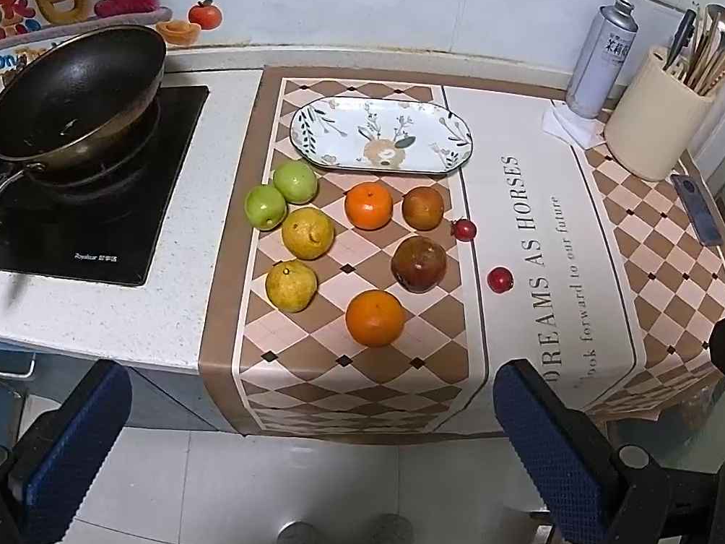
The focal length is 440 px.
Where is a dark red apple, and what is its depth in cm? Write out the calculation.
Position in the image: (419, 264)
Edge pixels: (403, 288), (434, 242)
Span in the image = sqrt((434 - 403)**2 + (288 - 242)**2) = 55 px
Real span ~ 6.4 cm
Depth = focal length * real span / span in the image = 440 * 6.4 / 55 = 51.2 cm
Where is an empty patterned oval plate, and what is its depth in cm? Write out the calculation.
Position in the image: (380, 136)
Edge pixels: (288, 127), (474, 141)
Span in the image = sqrt((474 - 288)**2 + (141 - 127)**2) = 187 px
Real span ~ 28.7 cm
Depth = focal length * real span / span in the image = 440 * 28.7 / 187 = 67.5 cm
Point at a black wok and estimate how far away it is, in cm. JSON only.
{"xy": [76, 96], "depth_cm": 66.5}
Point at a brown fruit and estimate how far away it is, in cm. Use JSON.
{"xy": [423, 208], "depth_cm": 54.8}
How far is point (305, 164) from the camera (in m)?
0.593
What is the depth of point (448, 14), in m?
0.679
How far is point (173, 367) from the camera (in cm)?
48.7
